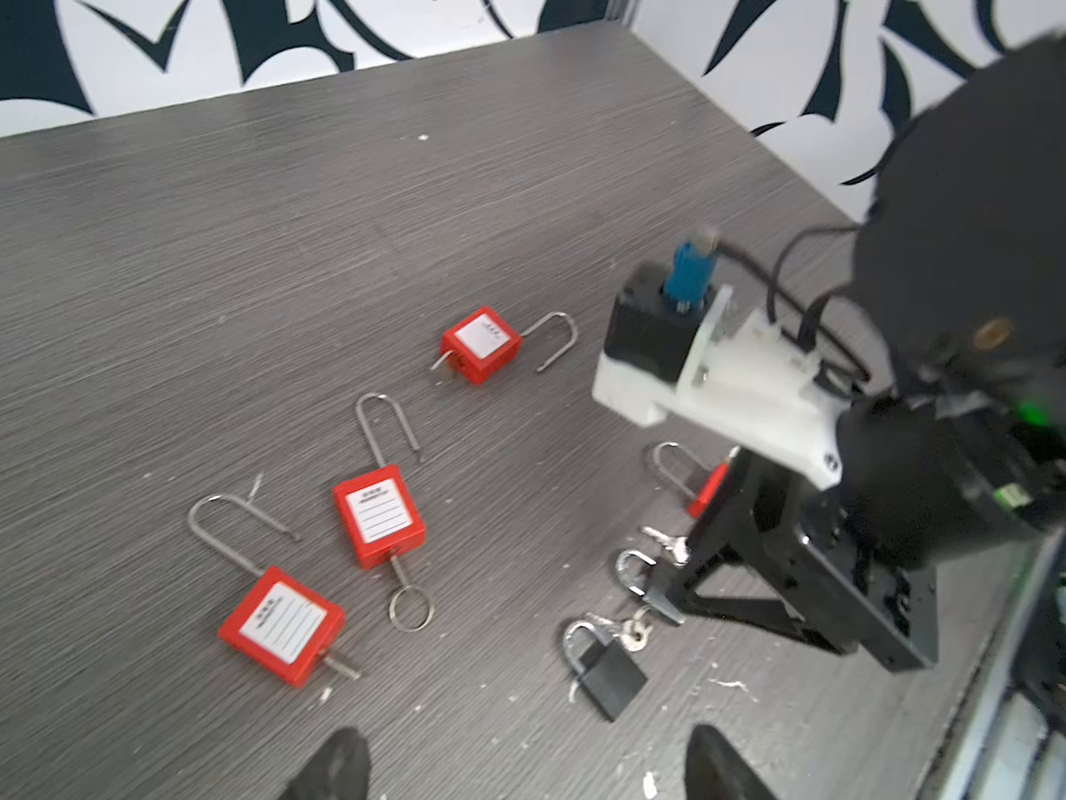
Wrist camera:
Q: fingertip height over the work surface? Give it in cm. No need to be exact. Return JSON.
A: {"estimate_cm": 21}
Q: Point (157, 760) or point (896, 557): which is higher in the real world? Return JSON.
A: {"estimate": "point (896, 557)"}
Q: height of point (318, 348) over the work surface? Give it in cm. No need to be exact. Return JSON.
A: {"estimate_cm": 0}
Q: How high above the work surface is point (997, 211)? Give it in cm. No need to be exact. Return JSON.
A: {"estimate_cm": 27}
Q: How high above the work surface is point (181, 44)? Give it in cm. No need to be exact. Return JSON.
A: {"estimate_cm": 3}
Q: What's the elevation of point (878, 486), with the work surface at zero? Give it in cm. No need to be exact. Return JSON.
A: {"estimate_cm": 18}
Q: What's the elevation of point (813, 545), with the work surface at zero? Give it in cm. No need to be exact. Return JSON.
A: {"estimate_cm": 17}
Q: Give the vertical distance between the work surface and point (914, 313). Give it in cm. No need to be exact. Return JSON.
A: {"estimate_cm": 25}
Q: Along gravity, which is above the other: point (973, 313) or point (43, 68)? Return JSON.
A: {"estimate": "point (973, 313)"}
